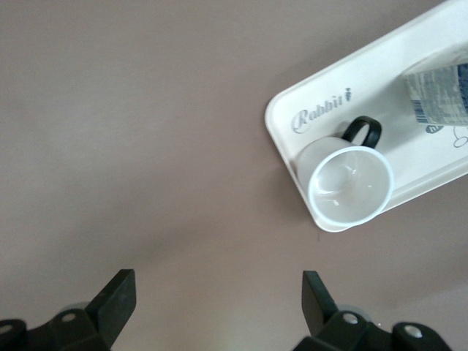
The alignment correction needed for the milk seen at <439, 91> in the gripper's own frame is 226 mm right and 143 mm up.
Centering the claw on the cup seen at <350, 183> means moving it 173 mm right and 34 mm up.
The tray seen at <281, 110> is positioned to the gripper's right.
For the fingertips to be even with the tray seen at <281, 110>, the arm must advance 219 mm.
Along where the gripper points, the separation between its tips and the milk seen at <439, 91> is 148 mm.
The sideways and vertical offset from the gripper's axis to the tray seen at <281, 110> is 70 mm right and 133 mm up.
